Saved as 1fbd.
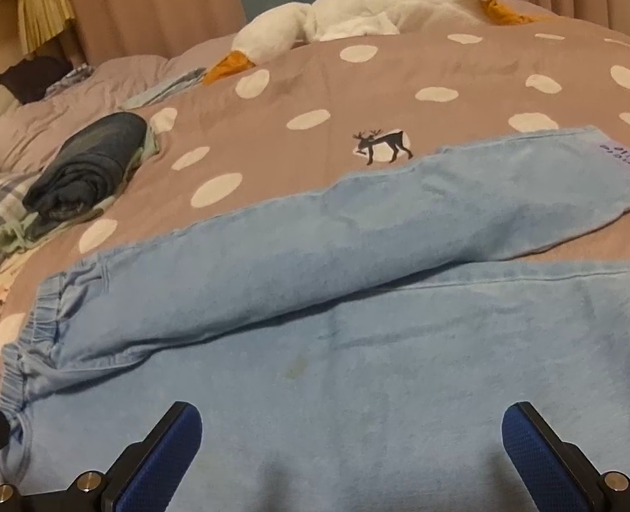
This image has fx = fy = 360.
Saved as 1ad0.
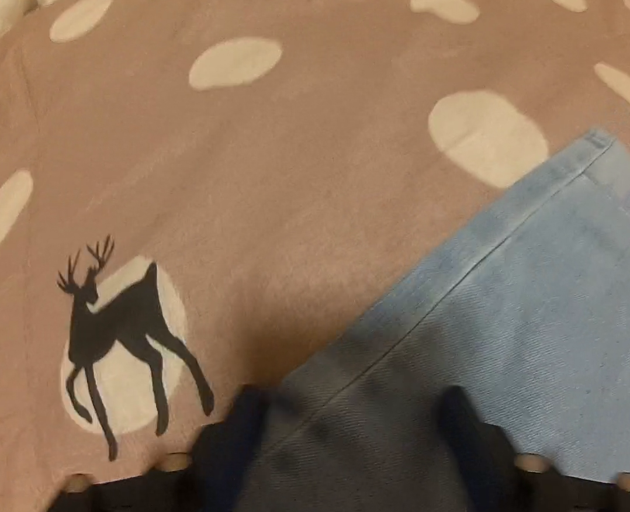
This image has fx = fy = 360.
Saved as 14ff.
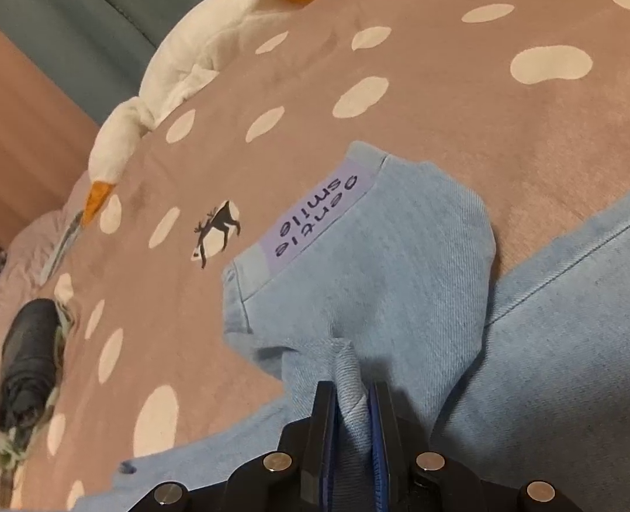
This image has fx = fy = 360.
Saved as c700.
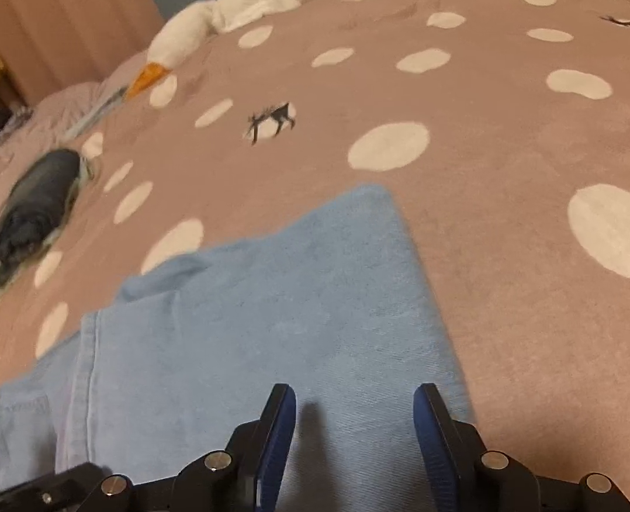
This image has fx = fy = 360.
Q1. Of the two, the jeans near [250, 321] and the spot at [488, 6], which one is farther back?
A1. The spot at [488, 6]

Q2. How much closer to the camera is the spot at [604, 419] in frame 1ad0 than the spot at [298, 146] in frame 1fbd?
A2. 378 millimeters

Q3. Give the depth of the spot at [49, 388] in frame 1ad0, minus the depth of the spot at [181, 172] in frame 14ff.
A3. -414 millimeters

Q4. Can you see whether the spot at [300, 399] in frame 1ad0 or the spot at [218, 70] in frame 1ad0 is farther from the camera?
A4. The spot at [218, 70] in frame 1ad0

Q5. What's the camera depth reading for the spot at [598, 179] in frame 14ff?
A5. 127 millimeters

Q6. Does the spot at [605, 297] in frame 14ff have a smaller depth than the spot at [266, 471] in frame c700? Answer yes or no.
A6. No

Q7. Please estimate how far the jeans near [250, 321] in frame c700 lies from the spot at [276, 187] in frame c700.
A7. 142 millimeters

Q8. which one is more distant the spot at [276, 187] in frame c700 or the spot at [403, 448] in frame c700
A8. The spot at [276, 187] in frame c700

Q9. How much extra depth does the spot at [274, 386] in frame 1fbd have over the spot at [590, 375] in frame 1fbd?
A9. 53 millimeters

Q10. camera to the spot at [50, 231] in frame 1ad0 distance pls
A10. 146 millimeters

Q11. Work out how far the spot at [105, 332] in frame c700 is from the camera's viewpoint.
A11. 216 millimeters

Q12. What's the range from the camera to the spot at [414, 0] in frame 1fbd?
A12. 614 millimeters

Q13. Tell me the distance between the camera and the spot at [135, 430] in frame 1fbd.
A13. 187 millimeters

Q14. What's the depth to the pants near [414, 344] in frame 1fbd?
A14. 185 millimeters

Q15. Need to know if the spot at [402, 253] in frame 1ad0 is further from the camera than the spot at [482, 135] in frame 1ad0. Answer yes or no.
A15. No

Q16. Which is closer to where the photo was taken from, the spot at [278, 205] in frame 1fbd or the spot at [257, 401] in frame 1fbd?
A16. The spot at [257, 401] in frame 1fbd

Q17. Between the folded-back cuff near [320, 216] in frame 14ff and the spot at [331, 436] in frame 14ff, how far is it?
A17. 162 millimeters

